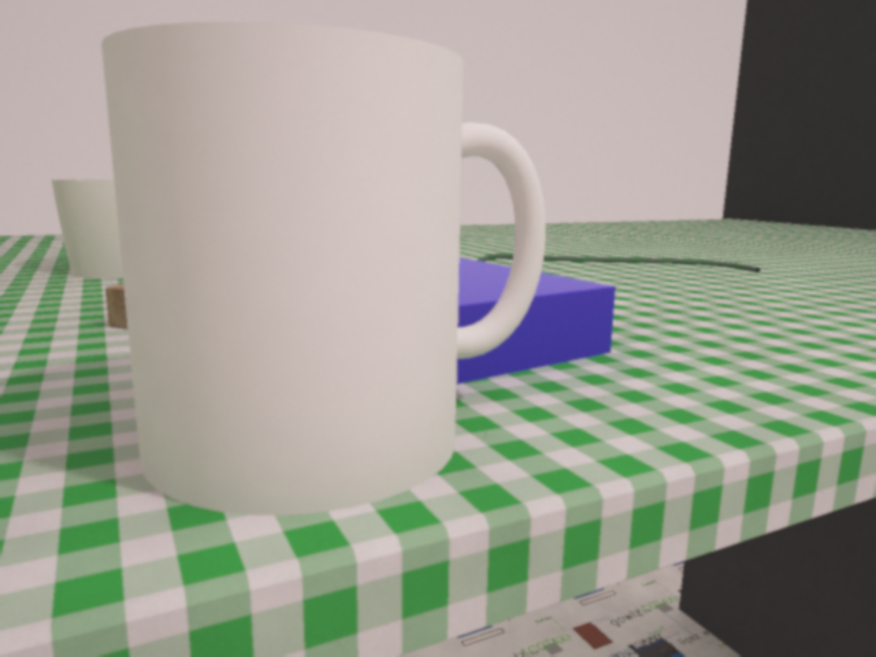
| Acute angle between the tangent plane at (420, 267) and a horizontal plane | 90 degrees |
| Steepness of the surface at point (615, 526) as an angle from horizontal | 90 degrees |
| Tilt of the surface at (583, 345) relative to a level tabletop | 90 degrees |
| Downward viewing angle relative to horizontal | 13 degrees |
